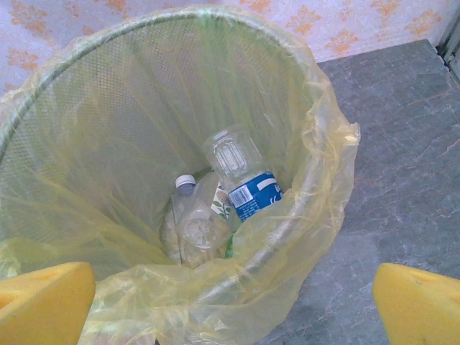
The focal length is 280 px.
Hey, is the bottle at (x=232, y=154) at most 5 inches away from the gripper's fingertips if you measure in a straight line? No
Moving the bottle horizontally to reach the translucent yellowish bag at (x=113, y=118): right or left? left
